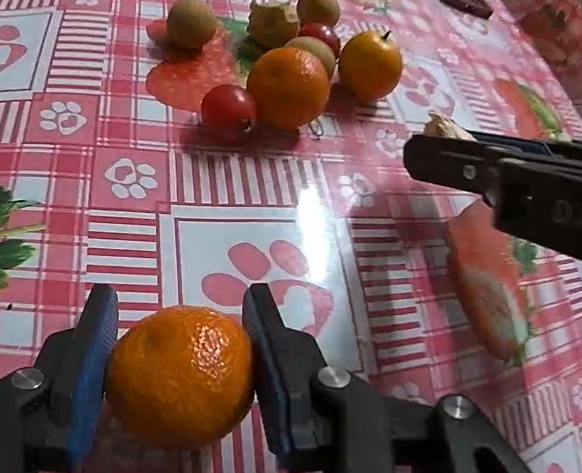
closest to cam between the spot at (254, 442) and the spot at (37, 109)?
Answer: The spot at (254, 442).
which one closer to camera, the spot at (434, 21) or the spot at (143, 1)?
Answer: The spot at (143, 1).
Give the depth of the spot at (59, 288) relative to the camera.
Answer: 4.8 inches.
